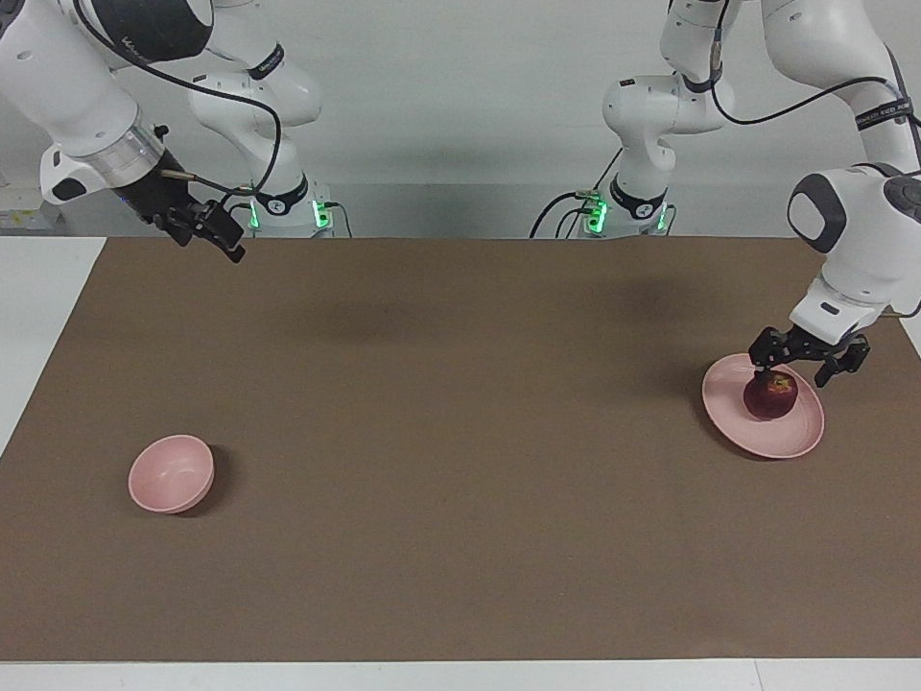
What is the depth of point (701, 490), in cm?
91.6
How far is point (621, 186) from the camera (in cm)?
130.9
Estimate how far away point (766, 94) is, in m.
1.690
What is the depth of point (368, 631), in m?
0.793
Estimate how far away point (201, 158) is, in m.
1.828
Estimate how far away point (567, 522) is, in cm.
88.5
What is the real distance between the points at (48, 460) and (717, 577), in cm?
103.2
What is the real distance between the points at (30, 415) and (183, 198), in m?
0.582
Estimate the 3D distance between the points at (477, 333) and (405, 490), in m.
0.333
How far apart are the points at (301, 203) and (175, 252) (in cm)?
29.2
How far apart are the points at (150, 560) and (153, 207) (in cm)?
51.1
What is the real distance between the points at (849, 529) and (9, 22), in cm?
116.7
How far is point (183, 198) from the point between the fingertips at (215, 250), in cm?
12.3
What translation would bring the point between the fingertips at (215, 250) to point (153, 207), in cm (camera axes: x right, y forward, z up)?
-1.7, -13.0, 2.5
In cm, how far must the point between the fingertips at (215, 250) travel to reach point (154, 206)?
13.4
